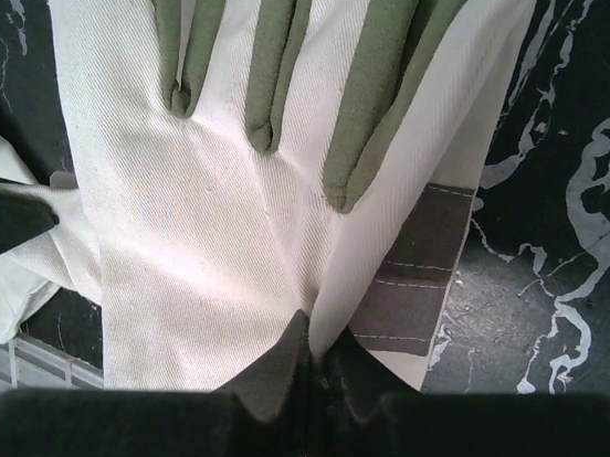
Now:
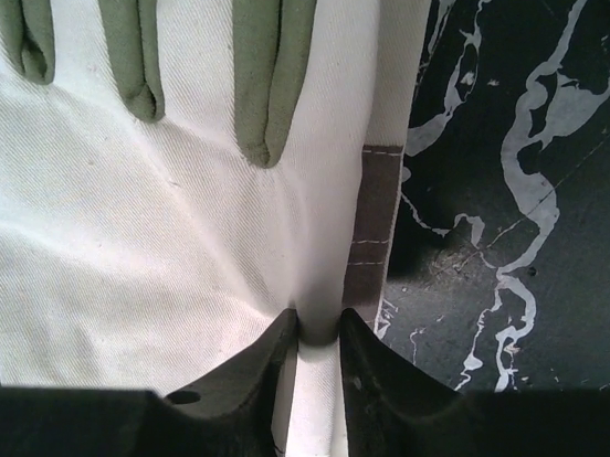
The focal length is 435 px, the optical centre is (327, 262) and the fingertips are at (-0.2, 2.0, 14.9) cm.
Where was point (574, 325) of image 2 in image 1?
out of view
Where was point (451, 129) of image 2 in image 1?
[523, 169]
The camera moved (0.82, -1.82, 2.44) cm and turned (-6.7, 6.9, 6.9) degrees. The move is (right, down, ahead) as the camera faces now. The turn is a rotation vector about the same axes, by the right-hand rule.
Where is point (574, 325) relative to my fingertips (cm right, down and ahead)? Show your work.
Same point in image 1: out of view, so can't triangulate
Depth by eye: about 15.7 cm
Right of the camera = (x - centre x) * depth / focal length = (574 - 327) * 15.7 / 435 = 8.9 cm
Down from the camera = (y - centre y) * depth / focal length = (325 - 262) * 15.7 / 435 = 2.3 cm
Offset = (right, down, depth) - fingertips = (8.9, 2.3, 15.7) - (-0.2, 2.0, 14.9) = (9.1, 0.3, 0.8) cm
Is that point where the fingertips would close? no
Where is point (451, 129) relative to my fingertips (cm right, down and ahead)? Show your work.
Same point in image 1: (523, 169)
Lens distortion: small
Corrected for the turn = (523, 169) rotated by (6.7, -6.9, -6.9) degrees = (453, 100)
Disparity in y = 100 - 129 = -29 px
Pixels from centre = 100 - 262 = -162 px
Depth = (focal length * move down - pixels from centre * move ahead) / disparity = (435 * (-1.82) - (-162) * 2.44) / (-29) = (-791.7 - (-395.28)) / (-29) = -396.42 / (-29) = 13.7 cm
Right of the camera = (x - centre x) * depth / focal length = (451 - 327) * 13.7 / 435 = 3.9 cm
Down from the camera = (y - centre y) * depth / focal length = (129 - 262) * 13.7 / 435 = -4.2 cm
Offset = (right, down, depth) - fingertips = (3.9, -4.2, 13.7) - (-0.2, 2.0, 14.9) = (4.1, -6.2, -1.2) cm
Is that point where the fingertips would close? no
